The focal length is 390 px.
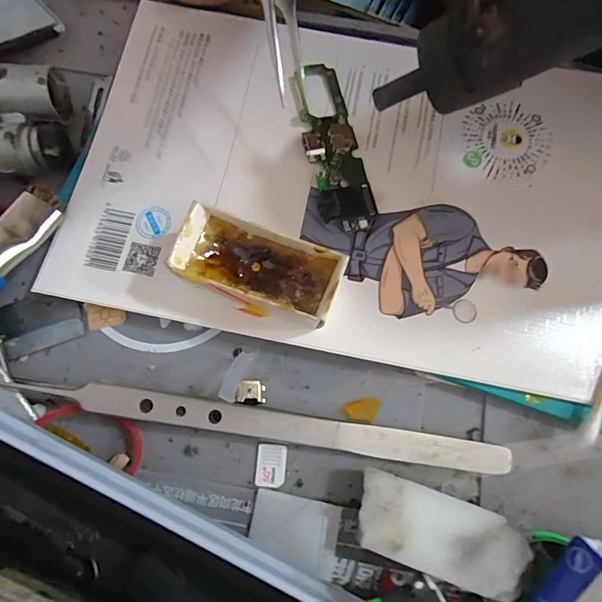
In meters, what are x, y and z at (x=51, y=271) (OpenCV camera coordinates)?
(-0.081, -0.010, 0.125)

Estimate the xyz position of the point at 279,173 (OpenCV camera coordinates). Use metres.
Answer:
(-0.007, -0.044, 0.134)

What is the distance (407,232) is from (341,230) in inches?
0.88

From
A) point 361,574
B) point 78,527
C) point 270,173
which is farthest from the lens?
point 270,173

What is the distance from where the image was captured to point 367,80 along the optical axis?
0.144 meters

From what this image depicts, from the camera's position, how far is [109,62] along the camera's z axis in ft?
0.511

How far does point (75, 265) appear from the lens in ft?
0.410

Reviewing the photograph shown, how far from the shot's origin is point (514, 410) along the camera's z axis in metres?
0.126

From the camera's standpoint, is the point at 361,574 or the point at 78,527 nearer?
the point at 78,527

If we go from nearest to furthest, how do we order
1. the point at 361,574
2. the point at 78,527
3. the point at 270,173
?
1. the point at 78,527
2. the point at 361,574
3. the point at 270,173

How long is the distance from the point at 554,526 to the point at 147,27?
8.74 inches

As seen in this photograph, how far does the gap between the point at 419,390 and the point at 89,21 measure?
19.5 centimetres

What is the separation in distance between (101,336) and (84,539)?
0.061 metres

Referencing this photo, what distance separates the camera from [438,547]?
10.3 cm

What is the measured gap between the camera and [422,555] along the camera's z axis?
101 millimetres

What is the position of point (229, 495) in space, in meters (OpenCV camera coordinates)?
(-0.022, 0.060, 0.119)

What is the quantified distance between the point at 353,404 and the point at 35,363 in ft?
0.345

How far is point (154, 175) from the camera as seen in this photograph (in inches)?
5.33

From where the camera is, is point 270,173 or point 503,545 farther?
point 270,173

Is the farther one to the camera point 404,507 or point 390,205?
point 390,205

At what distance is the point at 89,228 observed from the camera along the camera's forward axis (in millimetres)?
130

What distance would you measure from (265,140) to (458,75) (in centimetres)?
6.6

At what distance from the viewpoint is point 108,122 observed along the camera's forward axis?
0.139 meters
